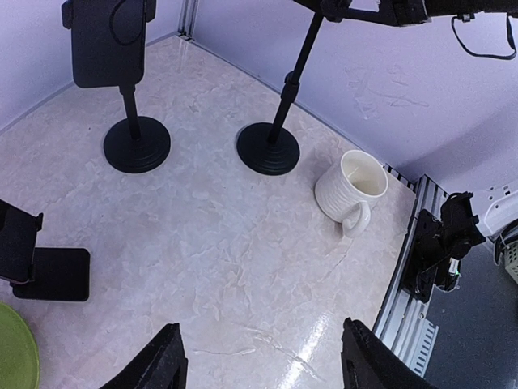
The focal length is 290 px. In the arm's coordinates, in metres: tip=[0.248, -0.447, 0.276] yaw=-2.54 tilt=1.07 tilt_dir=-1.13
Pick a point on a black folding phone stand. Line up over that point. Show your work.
Black folding phone stand: at (40, 273)
Spot straight below the gripper: (203, 354)
Gap right in the image ~ -0.226 m
Gap up in the image ~ 0.068 m
Image right, in the arm's axes = (cos(yaw), sin(yaw)) = (cos(-2.54), sin(-2.54)) = (-0.824, -0.566)
Image up, in the arm's axes = (-sin(yaw), cos(yaw)) = (0.566, -0.824)
Move = gap right * image right + gap up * image up = -0.226 * (-0.824, -0.566) + 0.068 * (0.566, -0.824) = (0.225, 0.072) m
Goal = tip + move = (0.248, -0.447) + (0.225, 0.072) = (0.473, -0.375) m
Length of the move = sqrt(0.225**2 + 0.072**2) = 0.236 m
Lined up to begin with (within 0.02 m)? 0.236 >= 0.02, so no
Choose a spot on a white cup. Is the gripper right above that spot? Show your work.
White cup: at (348, 190)
Spot straight below the gripper: (203, 354)
Gap right in the image ~ 0.189 m
Gap up in the image ~ 0.220 m
Image right, in the arm's axes = (cos(yaw), sin(yaw)) = (cos(-2.54), sin(-2.54)) = (-0.824, -0.566)
Image up, in the arm's axes = (-sin(yaw), cos(yaw)) = (0.566, -0.824)
Move = gap right * image right + gap up * image up = 0.189 * (-0.824, -0.566) + 0.220 * (0.566, -0.824) = (-0.031, -0.288) m
Goal = tip + move = (0.248, -0.447) + (-0.031, -0.288) = (0.217, -0.735) m
Length of the move = sqrt((-0.031)**2 + (-0.288)**2) = 0.290 m
Lined up (within 0.02 m)? 0.290 >= 0.02, so no
